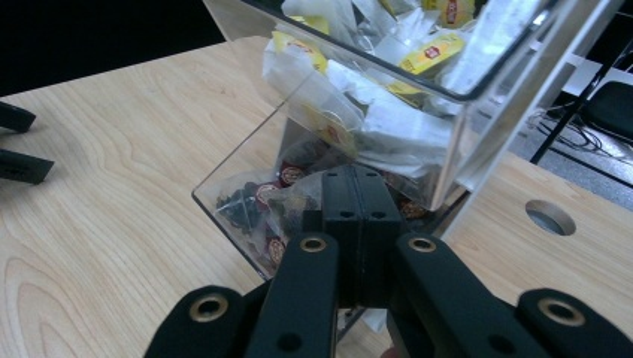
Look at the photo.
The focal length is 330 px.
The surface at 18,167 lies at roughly 27cm from the camera.
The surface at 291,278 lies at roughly 6cm from the camera.
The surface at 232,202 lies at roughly 22cm from the camera.
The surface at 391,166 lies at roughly 14cm from the camera.
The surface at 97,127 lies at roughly 37cm from the camera.
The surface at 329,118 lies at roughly 15cm from the camera.
